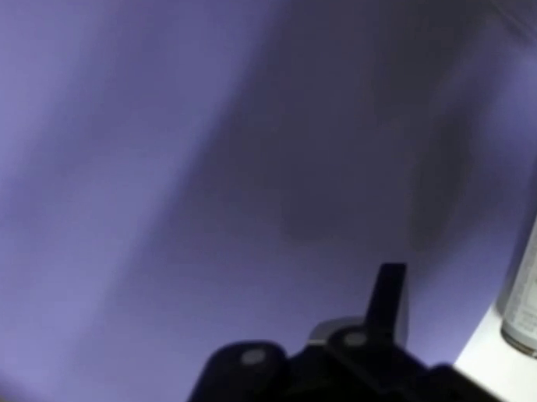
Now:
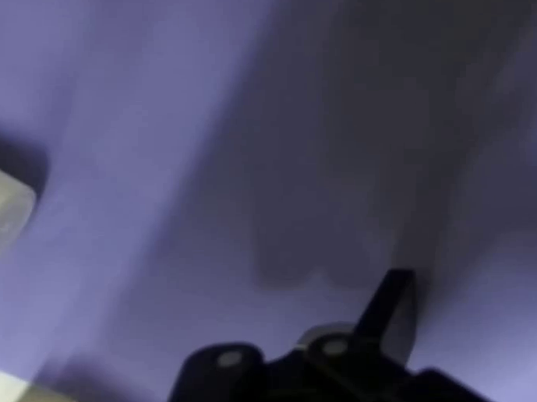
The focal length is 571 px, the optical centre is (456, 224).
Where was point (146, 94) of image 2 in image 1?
[2, 69]
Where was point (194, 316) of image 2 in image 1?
[46, 285]
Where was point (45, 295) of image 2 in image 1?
out of view
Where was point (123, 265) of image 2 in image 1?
out of view
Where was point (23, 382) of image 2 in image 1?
out of view
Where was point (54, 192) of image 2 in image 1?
out of view
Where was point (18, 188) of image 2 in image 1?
out of view
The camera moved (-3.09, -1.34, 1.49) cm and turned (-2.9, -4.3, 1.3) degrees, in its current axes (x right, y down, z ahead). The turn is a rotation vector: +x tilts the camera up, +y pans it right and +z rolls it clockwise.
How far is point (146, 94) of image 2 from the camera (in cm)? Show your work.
Same point in image 1: (2, 69)
Lens distortion: small
With the camera's turn undone = (2, 69) rotated by (2.9, 4.3, -1.3) degrees = (59, 56)
Parallax in x = 59 - 146 = -87 px
Pixels from centre = 59 - 456 = -397 px
Depth = (focal length * move right - pixels from centre * move ahead) / parallax = (571 * (-3.09) - (-397) * 1.49) / (-87) = (-1764.39 - (-591.53)) / (-87) = -1172.86 / (-87) = 13.5 cm
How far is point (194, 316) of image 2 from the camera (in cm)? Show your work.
Same point in image 1: (46, 285)
Lens distortion: small
With the camera's turn undone = (46, 285) rotated by (2.9, 4.3, -1.3) degrees = (110, 262)
Parallax in x = 110 - 194 = -84 px
Pixels from centre = 110 - 456 = -346 px
Depth = (focal length * move right - pixels from centre * move ahead) / parallax = (571 * (-3.09) - (-346) * 1.49) / (-84) = (-1764.39 - (-515.54)) / (-84) = -1248.85 / (-84) = 14.9 cm
